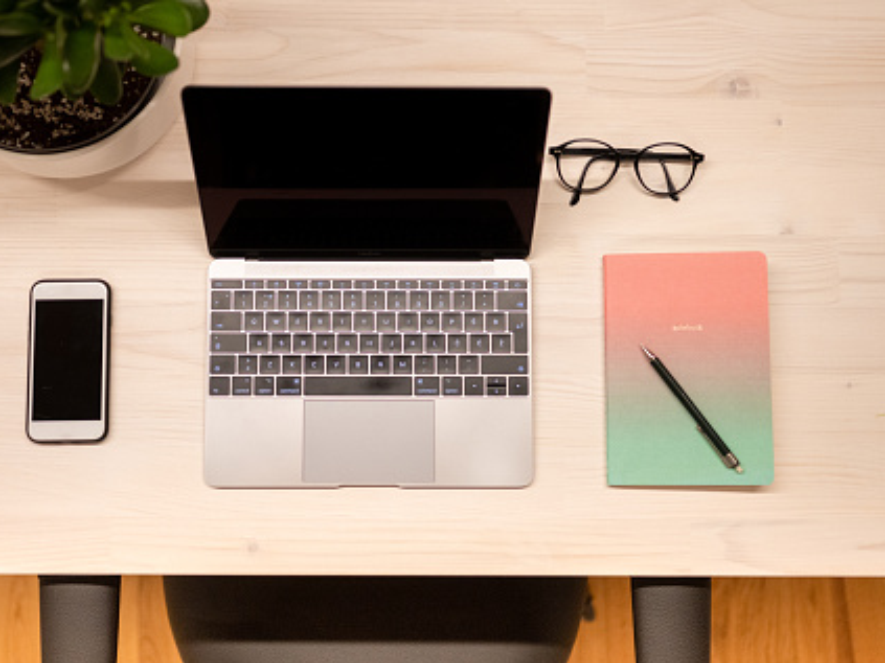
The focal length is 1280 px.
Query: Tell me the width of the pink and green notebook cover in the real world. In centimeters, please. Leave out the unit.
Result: 13.8
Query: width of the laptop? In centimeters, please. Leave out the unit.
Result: 27.5
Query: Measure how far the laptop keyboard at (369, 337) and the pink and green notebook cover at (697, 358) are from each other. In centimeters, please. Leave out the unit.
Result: 28.3
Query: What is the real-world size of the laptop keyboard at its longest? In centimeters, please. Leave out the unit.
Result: 27.3
